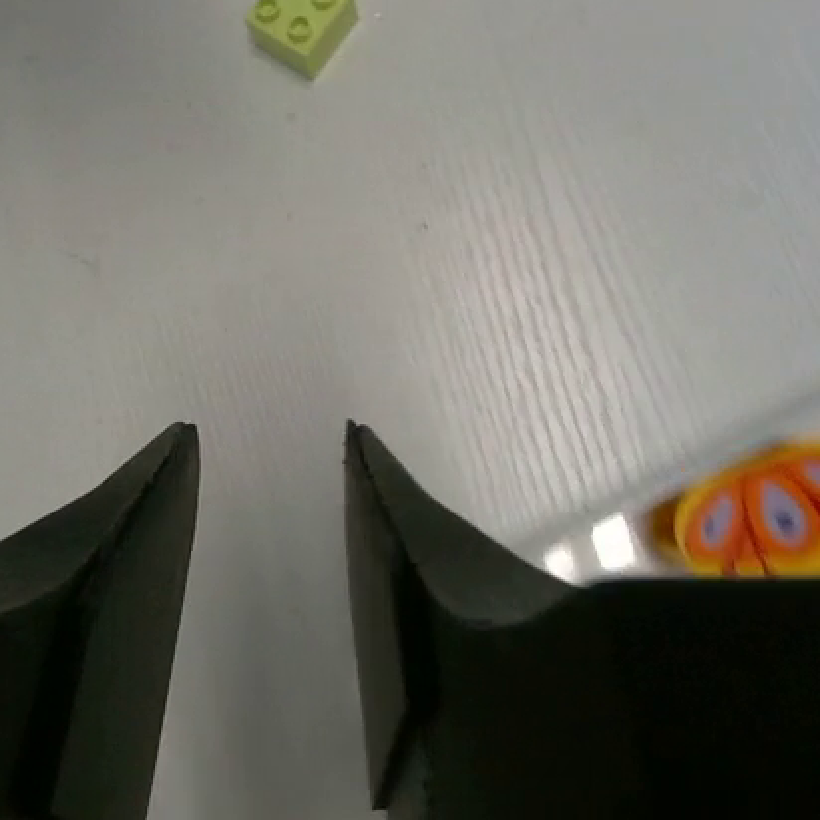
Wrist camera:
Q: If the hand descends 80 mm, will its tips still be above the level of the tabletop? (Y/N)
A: Y
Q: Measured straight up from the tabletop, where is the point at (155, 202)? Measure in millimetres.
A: approx. 0 mm
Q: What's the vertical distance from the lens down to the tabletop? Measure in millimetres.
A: approx. 292 mm
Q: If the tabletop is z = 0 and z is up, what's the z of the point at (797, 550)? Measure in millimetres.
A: approx. 33 mm
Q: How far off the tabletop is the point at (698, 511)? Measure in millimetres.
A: approx. 33 mm
